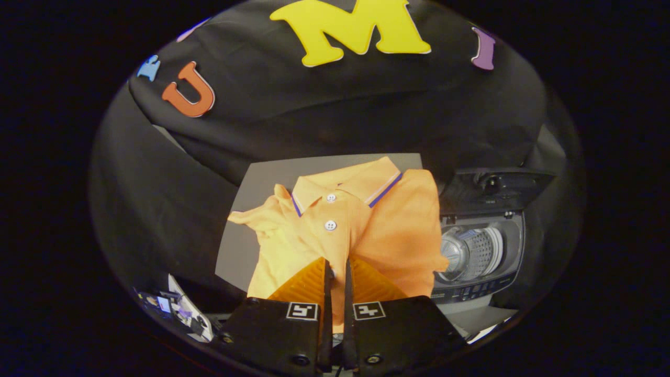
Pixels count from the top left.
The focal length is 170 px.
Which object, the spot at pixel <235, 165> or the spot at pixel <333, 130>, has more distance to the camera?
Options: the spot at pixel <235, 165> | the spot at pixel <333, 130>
the spot at pixel <235, 165>
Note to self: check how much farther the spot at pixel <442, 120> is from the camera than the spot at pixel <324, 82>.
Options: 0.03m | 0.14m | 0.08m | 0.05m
0.08m
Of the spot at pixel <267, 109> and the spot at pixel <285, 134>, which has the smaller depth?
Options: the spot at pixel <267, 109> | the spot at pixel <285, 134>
the spot at pixel <267, 109>
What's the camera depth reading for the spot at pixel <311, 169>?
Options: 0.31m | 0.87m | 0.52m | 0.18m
0.31m
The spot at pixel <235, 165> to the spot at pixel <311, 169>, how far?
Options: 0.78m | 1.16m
0.78m
